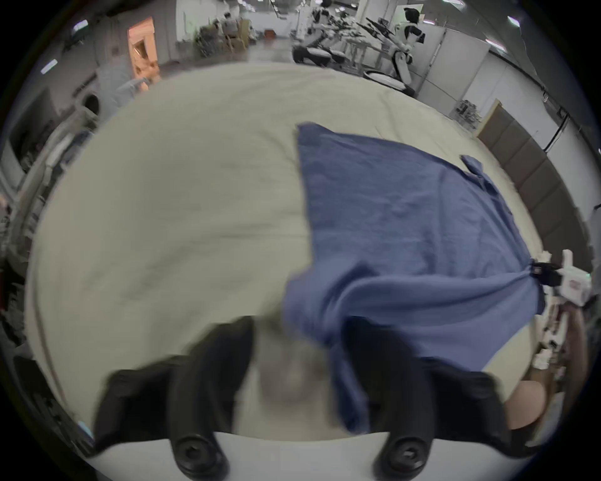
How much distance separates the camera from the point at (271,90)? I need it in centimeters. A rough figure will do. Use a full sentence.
The camera is separated from the point at (271,90) by 31 cm.
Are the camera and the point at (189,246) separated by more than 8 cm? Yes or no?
yes
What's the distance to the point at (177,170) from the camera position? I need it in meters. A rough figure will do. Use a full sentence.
The point at (177,170) has a depth from the camera of 0.17 m.
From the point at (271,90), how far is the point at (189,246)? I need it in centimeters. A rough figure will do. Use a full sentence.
The point at (271,90) and the point at (189,246) sit about 39 cm from each other.
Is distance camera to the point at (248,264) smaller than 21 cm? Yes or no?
yes
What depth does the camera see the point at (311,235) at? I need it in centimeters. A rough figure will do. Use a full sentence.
From where the picture was taken, the point at (311,235) is about 16 cm away.
